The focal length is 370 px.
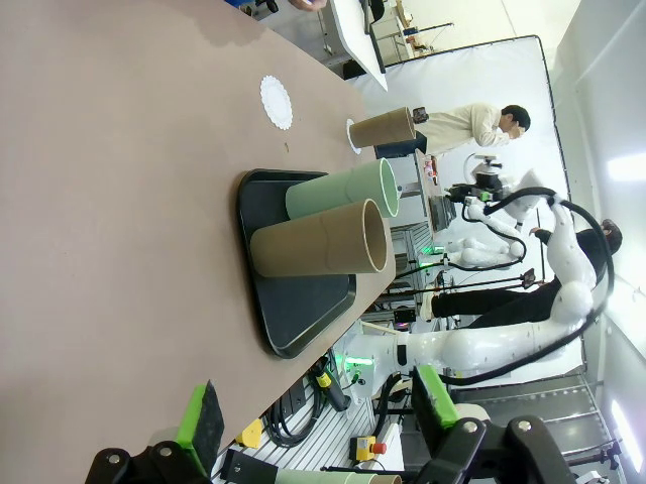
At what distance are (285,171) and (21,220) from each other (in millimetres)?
392

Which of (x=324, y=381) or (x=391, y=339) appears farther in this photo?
(x=391, y=339)

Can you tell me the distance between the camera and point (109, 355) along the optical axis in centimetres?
26.0

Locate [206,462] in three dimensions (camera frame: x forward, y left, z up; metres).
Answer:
(0.100, 0.035, -0.068)

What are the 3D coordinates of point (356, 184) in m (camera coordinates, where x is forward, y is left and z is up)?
(0.494, -0.055, 0.090)

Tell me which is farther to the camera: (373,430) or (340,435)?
(373,430)

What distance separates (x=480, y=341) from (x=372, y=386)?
329mm

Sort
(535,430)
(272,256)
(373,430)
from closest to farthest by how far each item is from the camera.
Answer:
(535,430), (272,256), (373,430)

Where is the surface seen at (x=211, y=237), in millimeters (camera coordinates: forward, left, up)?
(399, 118, 14)

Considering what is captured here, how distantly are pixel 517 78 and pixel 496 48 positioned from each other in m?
0.314

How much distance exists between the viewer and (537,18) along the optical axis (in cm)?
285.9

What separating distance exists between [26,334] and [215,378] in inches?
8.44

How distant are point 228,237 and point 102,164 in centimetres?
18.3

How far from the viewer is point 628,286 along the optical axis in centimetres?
247.8

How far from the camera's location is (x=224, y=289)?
409 mm

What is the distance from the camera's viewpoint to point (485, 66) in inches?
88.12

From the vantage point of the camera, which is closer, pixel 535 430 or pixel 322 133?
pixel 535 430

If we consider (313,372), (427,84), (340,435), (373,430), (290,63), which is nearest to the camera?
(290,63)

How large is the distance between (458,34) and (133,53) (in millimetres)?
4002

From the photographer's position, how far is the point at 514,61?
2.158 meters

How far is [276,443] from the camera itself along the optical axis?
2.207 ft

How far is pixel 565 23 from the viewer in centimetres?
273.0

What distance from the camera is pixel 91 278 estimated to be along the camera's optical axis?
25.5 centimetres
